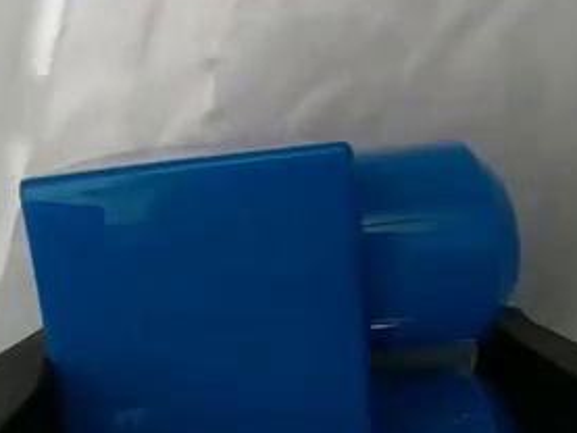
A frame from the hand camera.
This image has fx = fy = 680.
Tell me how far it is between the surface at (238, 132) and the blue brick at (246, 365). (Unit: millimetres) 43
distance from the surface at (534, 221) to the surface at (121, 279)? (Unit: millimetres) 69
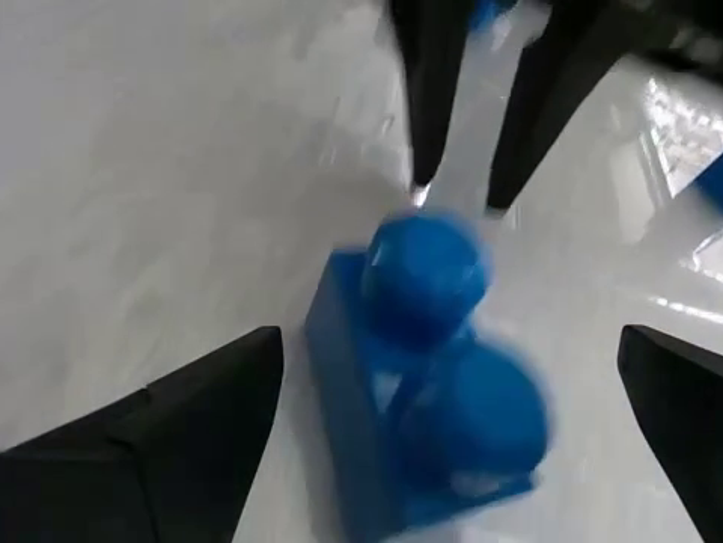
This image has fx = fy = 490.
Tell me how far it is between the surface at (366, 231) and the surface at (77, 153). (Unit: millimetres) 94
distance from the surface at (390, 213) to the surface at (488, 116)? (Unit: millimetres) 95
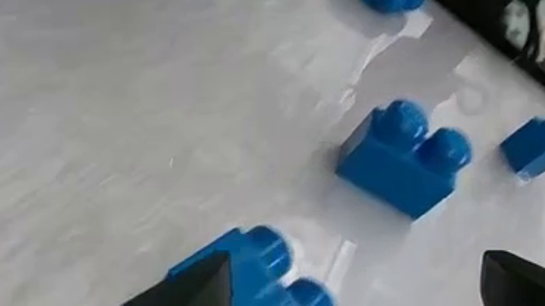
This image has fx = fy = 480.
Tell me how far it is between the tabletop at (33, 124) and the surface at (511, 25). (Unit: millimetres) 455
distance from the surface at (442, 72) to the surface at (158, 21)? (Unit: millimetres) 254
